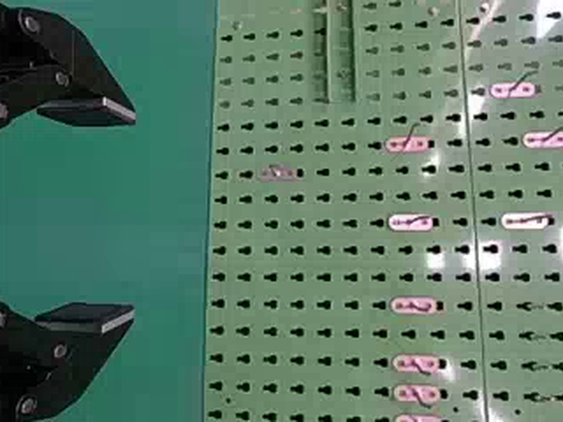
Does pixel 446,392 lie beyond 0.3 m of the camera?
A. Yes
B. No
A.
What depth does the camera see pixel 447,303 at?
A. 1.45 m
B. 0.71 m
B.
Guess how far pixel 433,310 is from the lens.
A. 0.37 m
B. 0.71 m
B.
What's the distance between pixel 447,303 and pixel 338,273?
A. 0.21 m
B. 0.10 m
A.
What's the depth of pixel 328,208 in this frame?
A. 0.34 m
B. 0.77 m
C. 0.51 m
B.
